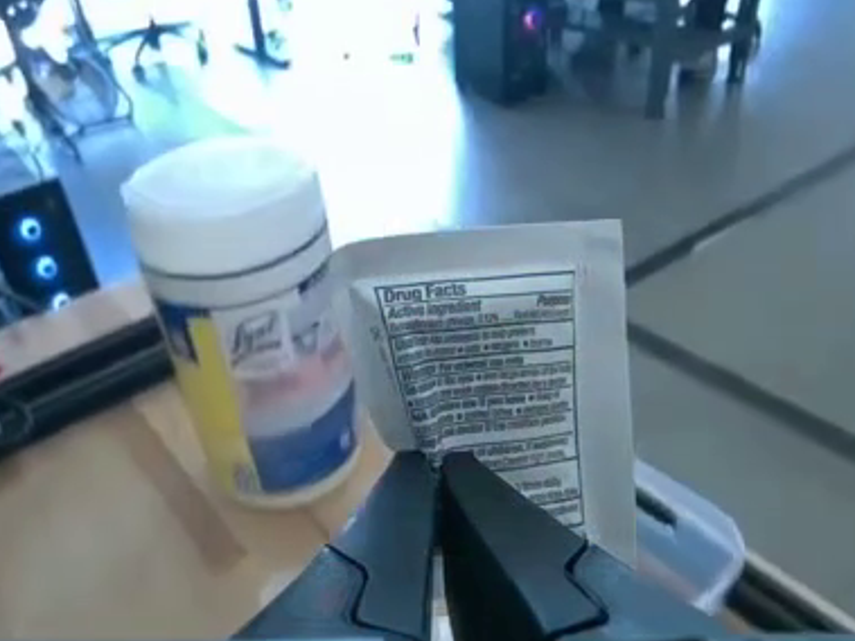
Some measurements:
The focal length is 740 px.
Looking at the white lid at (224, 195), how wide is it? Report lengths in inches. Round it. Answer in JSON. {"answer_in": 4}
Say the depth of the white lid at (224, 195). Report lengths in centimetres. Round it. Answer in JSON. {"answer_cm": 37}
